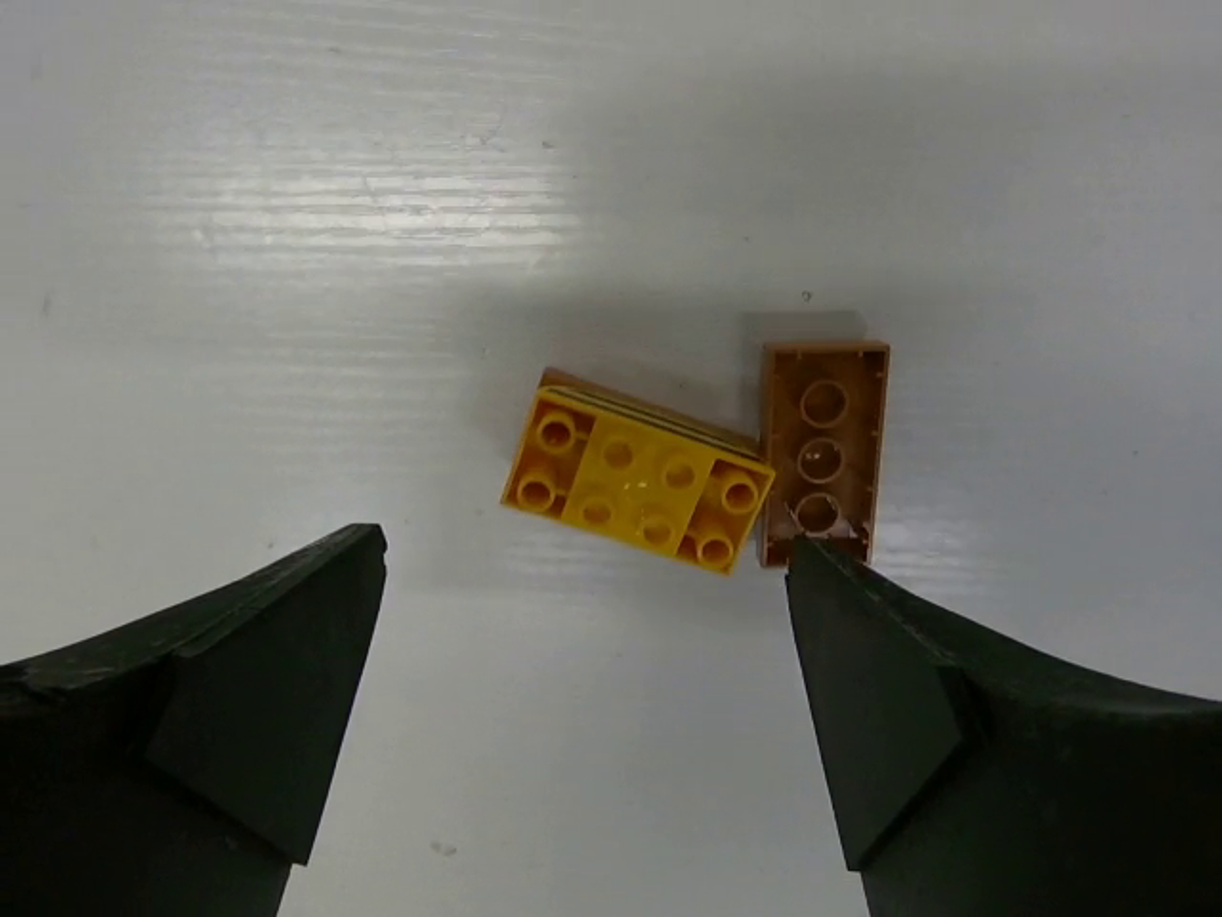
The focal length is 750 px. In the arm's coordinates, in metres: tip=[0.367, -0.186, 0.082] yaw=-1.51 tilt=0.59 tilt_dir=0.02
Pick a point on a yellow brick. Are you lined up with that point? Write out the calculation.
Yellow brick: at (613, 467)
Going straight down, the gripper lands at: (582, 485)
Error right in the image ~ 0.007 m
Error up in the image ~ 0.006 m
Image right, in the arm's axes = (cos(yaw), sin(yaw)) = (cos(-1.51), sin(-1.51)) = (0.061, -0.998)
Image up, in the arm's axes = (-sin(yaw), cos(yaw)) = (0.998, 0.061)
Move = error right * image right + error up * image up = 0.007 * (0.061, -0.998) + 0.006 * (0.998, 0.061) = (0.006, -0.007) m
Target = tip + move = (0.367, -0.186) + (0.006, -0.007) = (0.373, -0.193) m
Length of the move = sqrt(0.006**2 + (-0.007)**2) = 0.009 m
Lined up (within 0.02 m)? 0.009 < 0.02, so yes
